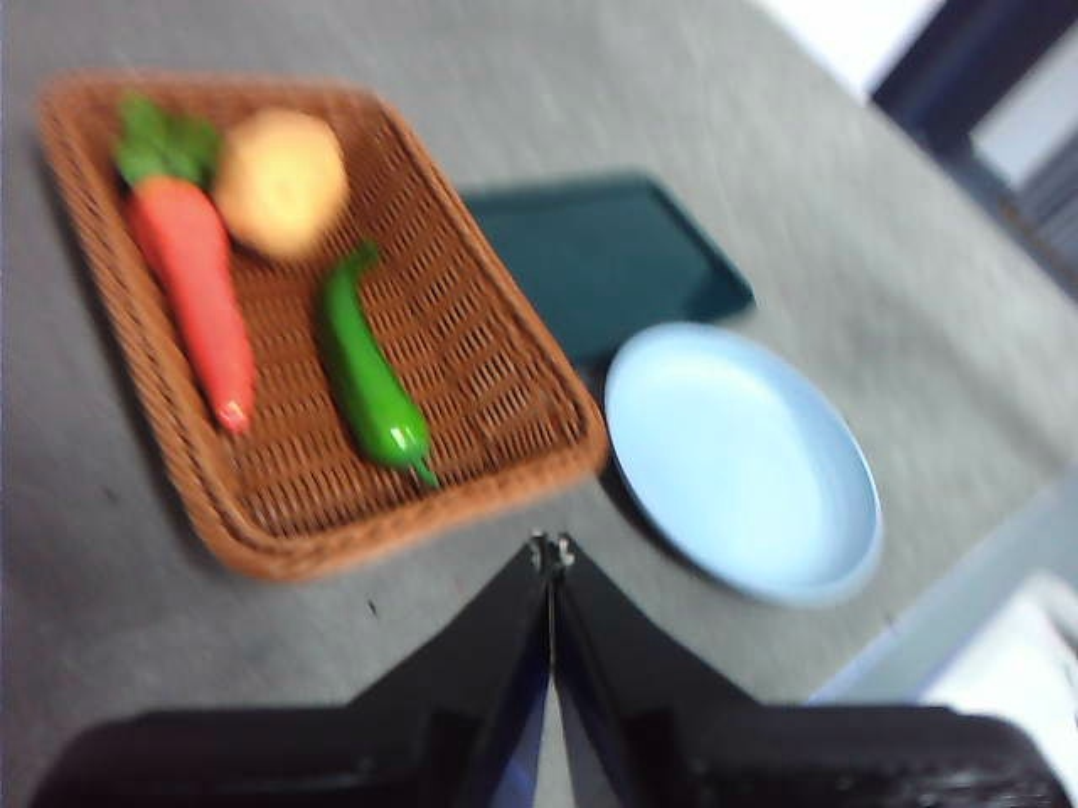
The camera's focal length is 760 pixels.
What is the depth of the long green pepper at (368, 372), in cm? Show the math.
Physical size ≈ 3.1 cm
Endpoints: (330, 384), (392, 366)
Size in pixels = √((392 - 330)² + (384 - 366)²) = 65 px
Depth = focal length · physical size / size in pixels = 760 · 3.1 / 65 = 36.2 cm
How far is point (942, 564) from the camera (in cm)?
53.1
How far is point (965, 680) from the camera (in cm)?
47.4
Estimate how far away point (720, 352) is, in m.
0.543
